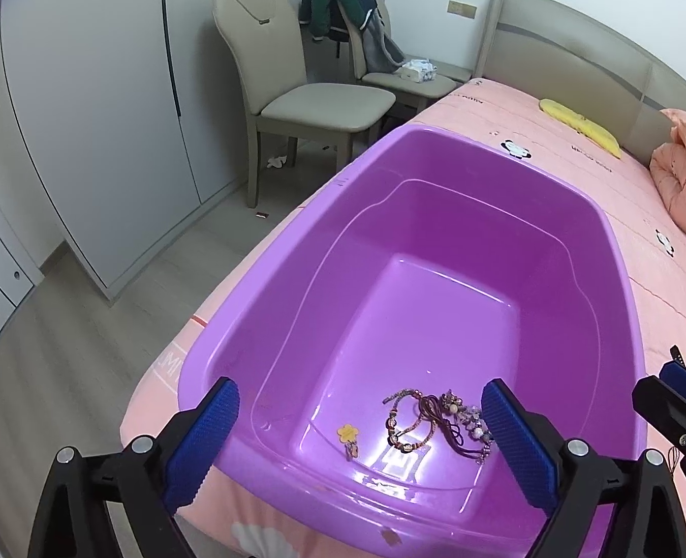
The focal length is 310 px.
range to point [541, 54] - 104 centimetres.
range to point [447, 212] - 36 centimetres.
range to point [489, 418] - 10 centimetres.
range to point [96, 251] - 81 centimetres.
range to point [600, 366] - 17 centimetres.
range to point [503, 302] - 39 centimetres.
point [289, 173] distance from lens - 140 centimetres.
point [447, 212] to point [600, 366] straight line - 25 centimetres.
